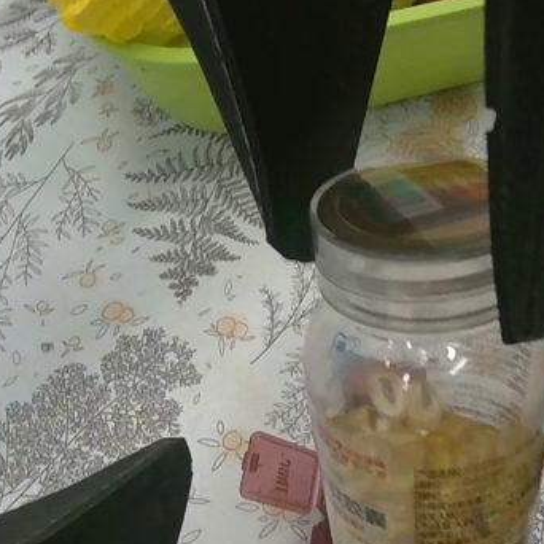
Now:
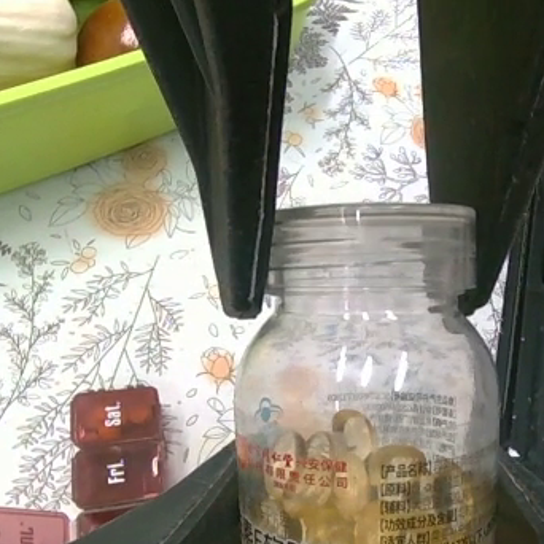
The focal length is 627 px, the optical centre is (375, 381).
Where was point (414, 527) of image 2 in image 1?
moved
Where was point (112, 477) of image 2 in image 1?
hidden
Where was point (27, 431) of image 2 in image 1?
[295, 360]
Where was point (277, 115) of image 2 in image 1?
moved
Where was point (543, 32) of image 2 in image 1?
moved
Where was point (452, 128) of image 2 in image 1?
moved
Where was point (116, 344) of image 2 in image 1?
hidden
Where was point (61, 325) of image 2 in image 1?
hidden
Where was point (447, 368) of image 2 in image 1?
moved
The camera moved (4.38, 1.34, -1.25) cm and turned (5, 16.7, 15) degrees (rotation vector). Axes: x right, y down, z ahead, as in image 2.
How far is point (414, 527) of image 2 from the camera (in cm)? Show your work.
Match in image 1: it moved, so can't triangulate
Estimated depth: about 10.2 cm
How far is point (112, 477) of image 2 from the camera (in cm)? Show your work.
Match in image 1: hidden, so can't triangulate
Estimated depth: about 27.8 cm
